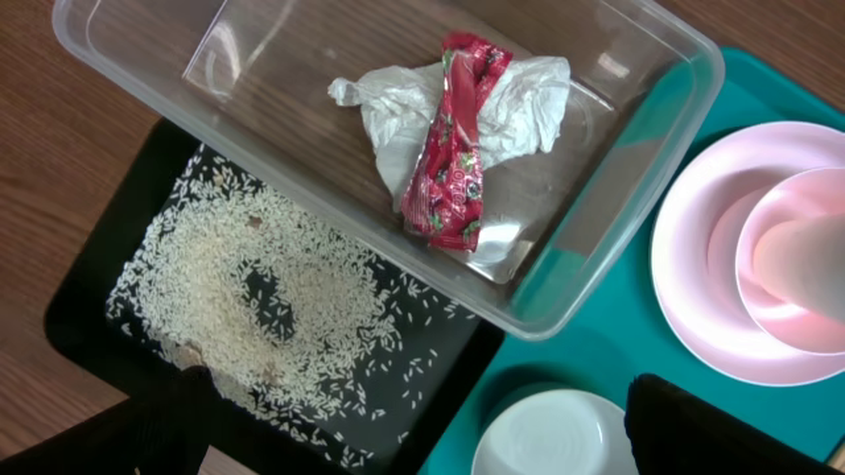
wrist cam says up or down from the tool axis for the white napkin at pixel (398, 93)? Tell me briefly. The gripper should go up.
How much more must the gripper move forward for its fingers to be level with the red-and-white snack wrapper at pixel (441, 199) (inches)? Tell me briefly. 7.1 inches from the fingertips.
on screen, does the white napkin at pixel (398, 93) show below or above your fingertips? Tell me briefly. In the photo, the white napkin at pixel (398, 93) is above the fingertips.
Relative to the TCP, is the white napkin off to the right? No.
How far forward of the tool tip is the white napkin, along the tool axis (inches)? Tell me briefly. 8.0 inches ahead.
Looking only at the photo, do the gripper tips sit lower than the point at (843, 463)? No.
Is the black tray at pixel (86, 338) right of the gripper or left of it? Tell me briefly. Going by the photo, left.
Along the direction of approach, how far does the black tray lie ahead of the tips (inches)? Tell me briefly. Around 7.0 inches to go.
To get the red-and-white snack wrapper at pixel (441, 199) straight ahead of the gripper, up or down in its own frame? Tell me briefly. Move down.
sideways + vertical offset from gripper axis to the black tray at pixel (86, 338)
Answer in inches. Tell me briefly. Move 9.8 inches to the left and 5.2 inches down.
